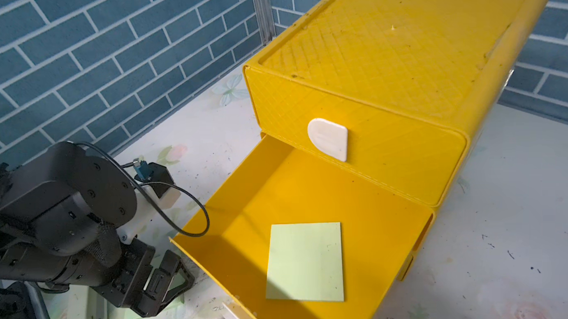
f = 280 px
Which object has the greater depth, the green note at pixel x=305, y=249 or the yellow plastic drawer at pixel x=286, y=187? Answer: the yellow plastic drawer
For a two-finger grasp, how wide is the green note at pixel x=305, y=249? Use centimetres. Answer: 7.5 centimetres
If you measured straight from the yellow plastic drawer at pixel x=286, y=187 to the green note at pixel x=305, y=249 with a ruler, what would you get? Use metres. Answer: 0.080 metres
